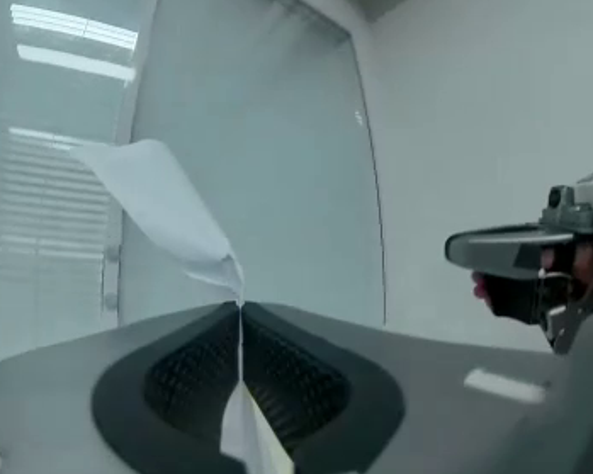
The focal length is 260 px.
Estimate the distance between the camera and the surface at 279,242. 81.5 cm.
Give me the depth of the surface at 347,281. 103.3 cm.
Camera distance of the surface at 413,270? 117.1 cm.
